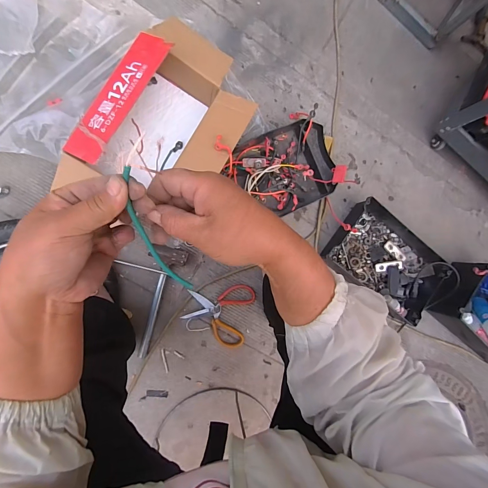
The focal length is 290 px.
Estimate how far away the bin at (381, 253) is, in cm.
85.5
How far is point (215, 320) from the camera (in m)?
0.794
